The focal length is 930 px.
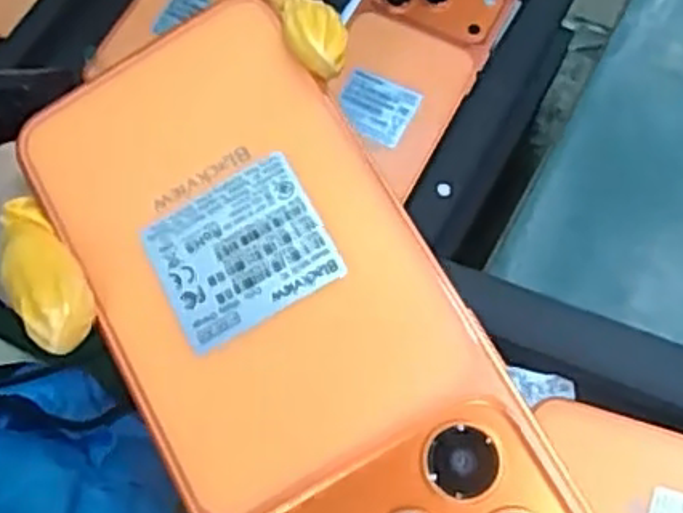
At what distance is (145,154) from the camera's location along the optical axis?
231mm

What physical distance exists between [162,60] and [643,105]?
0.221 meters

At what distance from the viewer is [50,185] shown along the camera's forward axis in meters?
0.233

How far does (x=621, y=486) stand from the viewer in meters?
0.299

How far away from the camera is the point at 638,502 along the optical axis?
0.296 metres

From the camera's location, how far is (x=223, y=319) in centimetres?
21.7

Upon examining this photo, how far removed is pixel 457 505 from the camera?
0.648ft

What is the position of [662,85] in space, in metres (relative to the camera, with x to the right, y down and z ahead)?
(0.131, -0.070, 0.381)

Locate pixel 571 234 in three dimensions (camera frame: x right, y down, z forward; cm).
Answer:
(9.0, -0.9, 36.7)

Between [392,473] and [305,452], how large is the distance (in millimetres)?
20

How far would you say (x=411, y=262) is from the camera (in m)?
0.212

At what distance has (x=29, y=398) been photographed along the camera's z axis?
0.510 meters

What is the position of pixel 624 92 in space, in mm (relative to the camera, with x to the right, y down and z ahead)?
(115, -67, 378)

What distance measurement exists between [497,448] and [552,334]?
0.405ft

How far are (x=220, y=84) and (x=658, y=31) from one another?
0.230 meters

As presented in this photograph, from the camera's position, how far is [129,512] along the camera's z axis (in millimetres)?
501

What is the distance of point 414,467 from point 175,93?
109 millimetres
